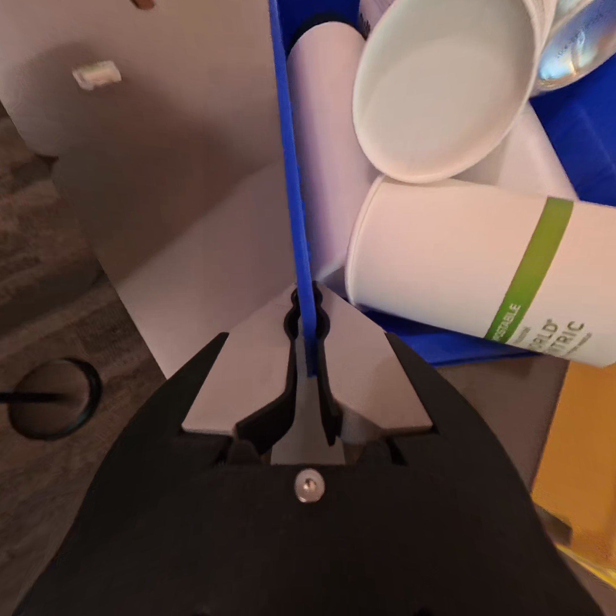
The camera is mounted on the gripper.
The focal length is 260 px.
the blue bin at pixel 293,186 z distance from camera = 4.4 in.
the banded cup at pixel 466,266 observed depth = 4.1 in.
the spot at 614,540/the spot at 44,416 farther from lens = The spot at 44,416.
